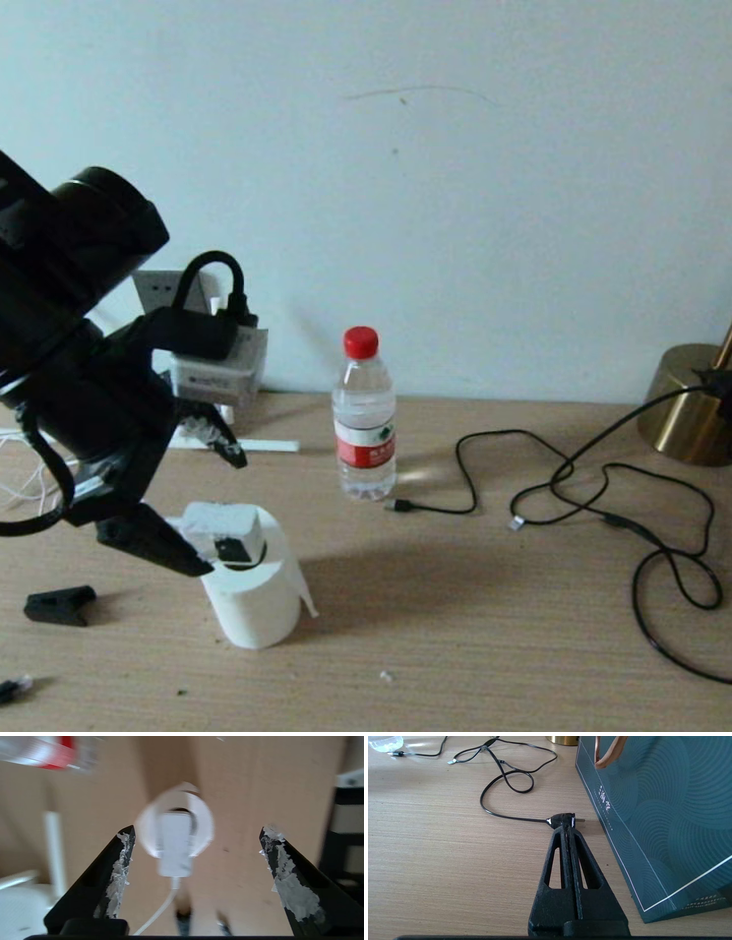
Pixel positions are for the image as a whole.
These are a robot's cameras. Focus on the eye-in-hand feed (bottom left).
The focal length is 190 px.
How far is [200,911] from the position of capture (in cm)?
34.6

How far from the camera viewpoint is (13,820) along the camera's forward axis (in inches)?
13.07

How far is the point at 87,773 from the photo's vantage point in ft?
0.995

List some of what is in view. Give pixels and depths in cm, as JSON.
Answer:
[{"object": "adapter", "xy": [173, 845], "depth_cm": 18.0}]

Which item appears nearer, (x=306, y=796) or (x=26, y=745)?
(x=26, y=745)

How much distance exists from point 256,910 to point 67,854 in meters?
0.363

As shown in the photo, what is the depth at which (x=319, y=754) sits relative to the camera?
279 millimetres

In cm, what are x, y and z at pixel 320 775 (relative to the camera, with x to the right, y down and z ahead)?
(21.7, -10.2, 28.5)

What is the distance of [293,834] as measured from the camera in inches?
12.08

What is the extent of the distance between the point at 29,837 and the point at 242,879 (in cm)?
39.3

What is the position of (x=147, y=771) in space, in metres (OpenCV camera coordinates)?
(-0.054, -0.111, 0.299)

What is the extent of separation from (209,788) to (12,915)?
1.354 feet

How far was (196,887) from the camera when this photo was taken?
1.104 feet

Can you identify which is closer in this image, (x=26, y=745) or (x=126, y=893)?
(x=26, y=745)

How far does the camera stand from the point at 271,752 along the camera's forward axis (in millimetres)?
282

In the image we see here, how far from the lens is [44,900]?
12.70 inches

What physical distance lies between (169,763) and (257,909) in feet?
0.983
